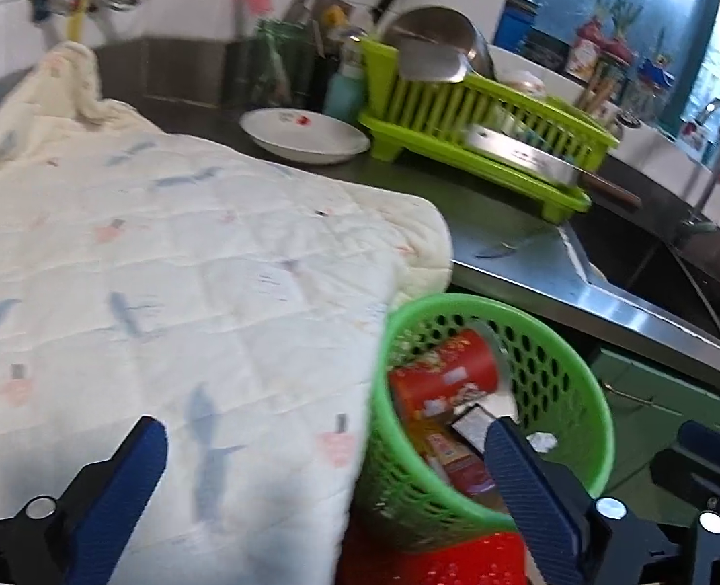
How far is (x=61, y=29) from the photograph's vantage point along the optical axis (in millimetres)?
392

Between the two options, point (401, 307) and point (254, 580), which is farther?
point (401, 307)

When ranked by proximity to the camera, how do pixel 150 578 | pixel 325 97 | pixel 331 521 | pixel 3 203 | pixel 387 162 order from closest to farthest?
1. pixel 150 578
2. pixel 331 521
3. pixel 3 203
4. pixel 387 162
5. pixel 325 97

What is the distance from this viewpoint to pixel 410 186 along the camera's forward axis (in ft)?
1.879

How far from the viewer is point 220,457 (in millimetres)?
209

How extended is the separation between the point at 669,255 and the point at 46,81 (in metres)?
1.235

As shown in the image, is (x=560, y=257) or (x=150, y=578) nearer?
(x=150, y=578)

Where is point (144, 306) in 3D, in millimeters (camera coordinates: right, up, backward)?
(-157, -10, -273)

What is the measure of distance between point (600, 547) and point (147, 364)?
0.845ft

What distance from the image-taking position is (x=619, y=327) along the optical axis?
46.5 cm

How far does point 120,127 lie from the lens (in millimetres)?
483

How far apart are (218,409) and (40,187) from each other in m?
0.349

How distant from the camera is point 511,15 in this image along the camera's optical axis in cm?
69.5

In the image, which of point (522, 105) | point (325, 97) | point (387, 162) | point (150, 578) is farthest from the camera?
point (325, 97)

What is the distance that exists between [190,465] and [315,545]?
8.1cm

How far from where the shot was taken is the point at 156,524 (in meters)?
0.169

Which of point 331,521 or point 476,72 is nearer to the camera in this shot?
point 331,521

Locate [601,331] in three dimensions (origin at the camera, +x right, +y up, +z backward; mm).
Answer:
(315, -47, -472)

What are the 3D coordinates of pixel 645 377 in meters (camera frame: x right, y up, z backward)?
(0.432, -0.122, -0.505)

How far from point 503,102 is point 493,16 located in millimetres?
350

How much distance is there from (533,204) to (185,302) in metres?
0.597

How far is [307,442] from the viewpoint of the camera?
23.4cm

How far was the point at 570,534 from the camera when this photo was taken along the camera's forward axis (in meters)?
0.066
